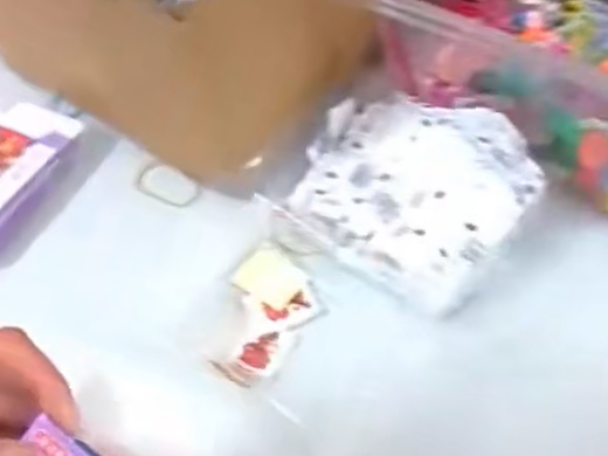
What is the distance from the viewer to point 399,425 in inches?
18.36

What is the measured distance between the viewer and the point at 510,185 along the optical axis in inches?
19.78

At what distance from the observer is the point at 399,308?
502 mm

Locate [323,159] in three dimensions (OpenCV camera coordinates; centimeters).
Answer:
(1.3, -4.6, 56.0)

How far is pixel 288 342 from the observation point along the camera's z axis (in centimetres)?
49.7

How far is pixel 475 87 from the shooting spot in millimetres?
533

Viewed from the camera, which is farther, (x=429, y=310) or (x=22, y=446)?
(x=429, y=310)

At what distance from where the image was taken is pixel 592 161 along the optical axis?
0.512 m

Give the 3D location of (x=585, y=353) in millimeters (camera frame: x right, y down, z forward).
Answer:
(160, 71, 472)

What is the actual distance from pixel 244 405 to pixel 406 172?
0.176 metres

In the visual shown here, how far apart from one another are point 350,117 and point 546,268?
16.3cm

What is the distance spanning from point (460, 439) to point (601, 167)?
7.40 inches

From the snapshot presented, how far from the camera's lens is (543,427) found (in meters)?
0.456

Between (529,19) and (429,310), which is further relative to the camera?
(529,19)

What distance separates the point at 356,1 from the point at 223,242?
180 mm

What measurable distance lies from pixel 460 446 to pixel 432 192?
6.11 inches

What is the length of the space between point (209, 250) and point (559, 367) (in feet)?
0.769

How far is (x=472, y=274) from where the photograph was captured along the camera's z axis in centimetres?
50.3

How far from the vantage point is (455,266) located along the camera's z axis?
1.661ft

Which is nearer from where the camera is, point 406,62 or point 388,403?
point 388,403

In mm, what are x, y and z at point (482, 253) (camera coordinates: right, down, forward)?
(108, 15, 505)

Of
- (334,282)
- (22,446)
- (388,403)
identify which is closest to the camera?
(22,446)

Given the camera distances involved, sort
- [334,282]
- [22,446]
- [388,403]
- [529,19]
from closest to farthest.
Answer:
[22,446] < [388,403] < [334,282] < [529,19]
